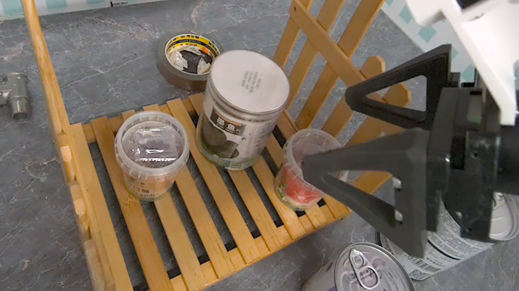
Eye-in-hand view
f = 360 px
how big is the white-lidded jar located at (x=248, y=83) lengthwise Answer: Looks like 12.2 cm.
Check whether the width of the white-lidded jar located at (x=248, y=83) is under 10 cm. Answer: yes
